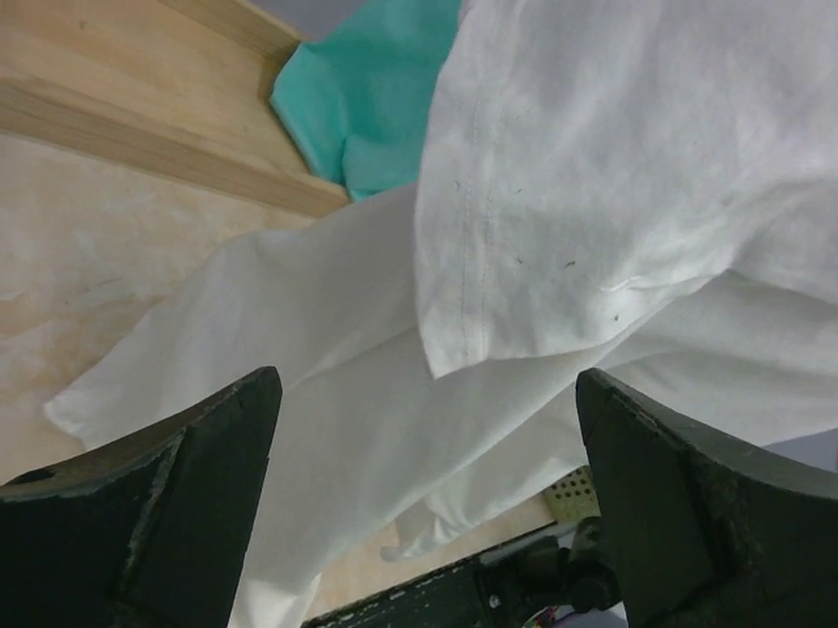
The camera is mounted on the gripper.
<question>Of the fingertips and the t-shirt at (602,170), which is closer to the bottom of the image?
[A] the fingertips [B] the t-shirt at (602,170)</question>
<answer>A</answer>
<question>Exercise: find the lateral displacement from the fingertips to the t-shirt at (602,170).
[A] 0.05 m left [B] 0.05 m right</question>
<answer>B</answer>
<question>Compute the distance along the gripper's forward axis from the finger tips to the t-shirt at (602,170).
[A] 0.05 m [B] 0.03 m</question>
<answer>A</answer>
